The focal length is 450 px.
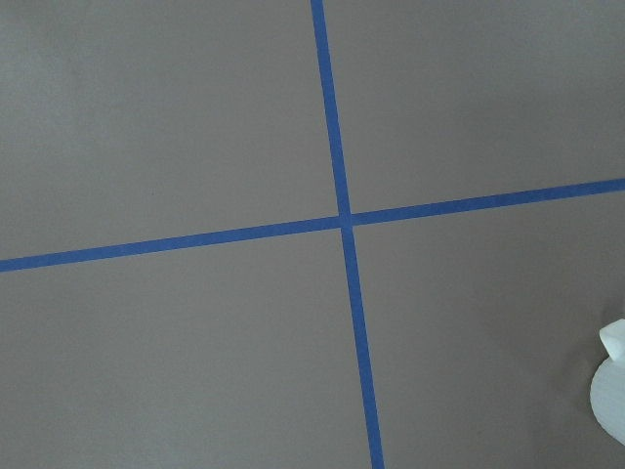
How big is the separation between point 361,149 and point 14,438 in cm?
37.9

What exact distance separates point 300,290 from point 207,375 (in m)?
0.104

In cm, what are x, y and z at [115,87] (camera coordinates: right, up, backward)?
(-16.7, 12.7, -38.5)

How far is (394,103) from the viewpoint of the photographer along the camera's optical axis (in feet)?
1.225

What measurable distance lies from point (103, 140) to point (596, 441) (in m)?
0.470

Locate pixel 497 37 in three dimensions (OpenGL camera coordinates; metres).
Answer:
(0.151, 0.163, -0.371)

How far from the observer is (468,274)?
366mm

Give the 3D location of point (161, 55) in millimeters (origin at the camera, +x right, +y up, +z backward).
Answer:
(-128, 154, -384)

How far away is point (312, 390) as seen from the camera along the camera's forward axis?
36.9cm

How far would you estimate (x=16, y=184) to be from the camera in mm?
386

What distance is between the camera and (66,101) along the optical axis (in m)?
0.387

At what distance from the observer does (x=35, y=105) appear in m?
0.388

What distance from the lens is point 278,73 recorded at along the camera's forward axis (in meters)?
0.379

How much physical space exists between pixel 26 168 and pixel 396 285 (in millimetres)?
328

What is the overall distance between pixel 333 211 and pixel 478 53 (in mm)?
175

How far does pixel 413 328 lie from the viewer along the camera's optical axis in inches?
14.45

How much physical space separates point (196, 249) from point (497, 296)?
248 mm

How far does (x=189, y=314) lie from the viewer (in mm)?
376
